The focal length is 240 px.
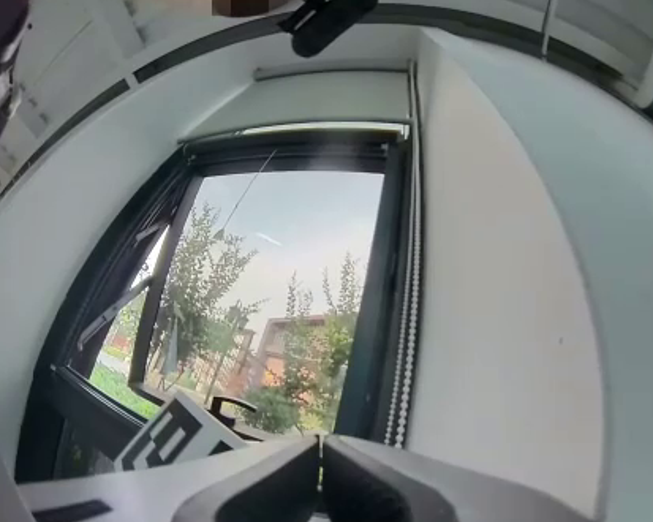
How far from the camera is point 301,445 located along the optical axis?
81 mm

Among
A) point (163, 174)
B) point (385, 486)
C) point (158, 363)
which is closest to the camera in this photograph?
point (385, 486)

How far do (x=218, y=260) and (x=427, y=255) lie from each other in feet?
1.823

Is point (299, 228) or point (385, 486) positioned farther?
point (299, 228)

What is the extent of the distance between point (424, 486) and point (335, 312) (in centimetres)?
48.0

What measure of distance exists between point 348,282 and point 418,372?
0.325 m

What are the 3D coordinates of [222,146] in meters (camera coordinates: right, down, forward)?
(-0.328, -0.379, 0.730)

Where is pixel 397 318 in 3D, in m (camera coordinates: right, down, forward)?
(0.091, 0.071, 0.288)

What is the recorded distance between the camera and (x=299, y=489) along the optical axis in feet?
0.219

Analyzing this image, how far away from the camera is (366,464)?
62mm

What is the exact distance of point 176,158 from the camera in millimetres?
743

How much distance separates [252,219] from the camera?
2.254 feet

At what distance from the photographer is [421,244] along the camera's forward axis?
0.344 m

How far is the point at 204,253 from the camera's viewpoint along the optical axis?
674 millimetres

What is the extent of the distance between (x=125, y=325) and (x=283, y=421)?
568 millimetres

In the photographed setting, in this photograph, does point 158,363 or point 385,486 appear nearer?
point 385,486

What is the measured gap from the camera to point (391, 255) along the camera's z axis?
0.381m

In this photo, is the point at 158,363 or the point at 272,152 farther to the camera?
the point at 272,152

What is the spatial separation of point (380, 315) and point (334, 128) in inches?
21.43

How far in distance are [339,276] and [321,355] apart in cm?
18.7

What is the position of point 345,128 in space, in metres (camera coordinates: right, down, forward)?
(0.050, -0.359, 0.632)

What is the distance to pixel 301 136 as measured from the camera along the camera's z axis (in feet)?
2.189

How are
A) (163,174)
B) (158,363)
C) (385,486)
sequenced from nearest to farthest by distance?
1. (385,486)
2. (158,363)
3. (163,174)
